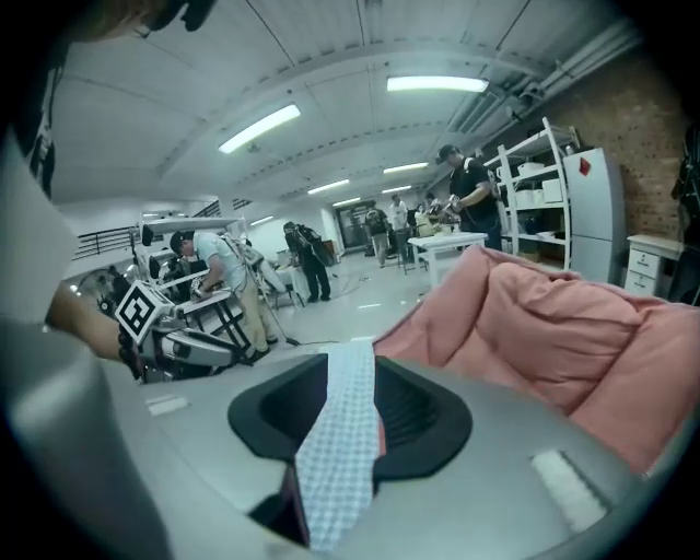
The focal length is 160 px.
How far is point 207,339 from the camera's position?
0.209 m

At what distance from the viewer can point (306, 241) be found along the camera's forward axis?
8.136 feet

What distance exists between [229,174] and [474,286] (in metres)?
4.084

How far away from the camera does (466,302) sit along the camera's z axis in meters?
0.438

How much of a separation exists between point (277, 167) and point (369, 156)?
2147mm

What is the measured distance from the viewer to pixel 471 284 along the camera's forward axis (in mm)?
433

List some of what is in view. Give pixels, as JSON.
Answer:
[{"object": "white cabinet", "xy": [597, 208]}, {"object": "brick wall", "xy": [645, 108]}]

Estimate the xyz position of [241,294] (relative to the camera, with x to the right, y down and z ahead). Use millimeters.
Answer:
(-1039, 192, 1332)

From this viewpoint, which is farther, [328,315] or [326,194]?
[326,194]

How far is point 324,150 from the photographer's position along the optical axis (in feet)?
9.150

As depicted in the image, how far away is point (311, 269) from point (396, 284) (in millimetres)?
1439

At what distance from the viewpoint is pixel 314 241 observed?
2549mm

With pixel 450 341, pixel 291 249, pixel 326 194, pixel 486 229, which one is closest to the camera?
pixel 450 341

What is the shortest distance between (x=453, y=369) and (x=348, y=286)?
2.833 metres

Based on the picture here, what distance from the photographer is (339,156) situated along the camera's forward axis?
3.236 m

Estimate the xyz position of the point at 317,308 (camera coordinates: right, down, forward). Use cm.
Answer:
(-55.7, 53.6, 244.4)

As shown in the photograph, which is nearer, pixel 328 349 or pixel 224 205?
pixel 328 349

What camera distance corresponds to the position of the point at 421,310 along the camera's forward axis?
0.517m
